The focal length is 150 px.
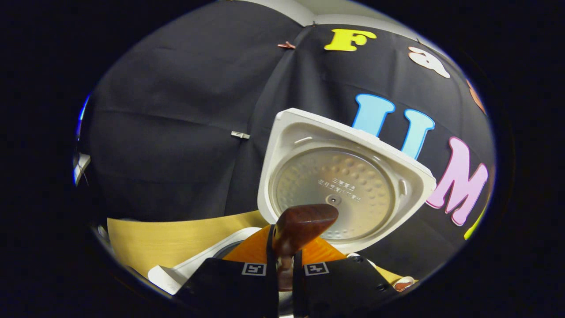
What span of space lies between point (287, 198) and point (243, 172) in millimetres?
610

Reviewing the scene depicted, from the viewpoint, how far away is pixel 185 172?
2.651 ft

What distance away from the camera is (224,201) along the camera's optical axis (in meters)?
0.96

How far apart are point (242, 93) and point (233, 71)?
186 mm

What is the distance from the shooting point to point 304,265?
0.06 metres

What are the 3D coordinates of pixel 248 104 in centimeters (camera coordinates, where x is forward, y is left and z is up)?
(68.6, 18.6, 35.7)

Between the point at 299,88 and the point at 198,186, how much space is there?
0.97 m

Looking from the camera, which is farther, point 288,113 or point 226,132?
point 226,132

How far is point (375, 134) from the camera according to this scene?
43.0cm

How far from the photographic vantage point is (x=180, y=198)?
808mm

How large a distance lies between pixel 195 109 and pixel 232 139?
0.36 m

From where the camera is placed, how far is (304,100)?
53.9 centimetres

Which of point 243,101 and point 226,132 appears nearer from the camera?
point 243,101

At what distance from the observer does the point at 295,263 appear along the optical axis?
0.07 metres

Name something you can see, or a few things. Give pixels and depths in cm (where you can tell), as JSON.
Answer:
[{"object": "spoon", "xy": [302, 225], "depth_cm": 6.4}, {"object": "open lid", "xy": [344, 185]}]

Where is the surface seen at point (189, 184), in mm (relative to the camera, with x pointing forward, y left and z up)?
(850, 676, -180)

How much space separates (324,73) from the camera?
472 mm

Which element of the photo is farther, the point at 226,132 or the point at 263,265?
the point at 226,132
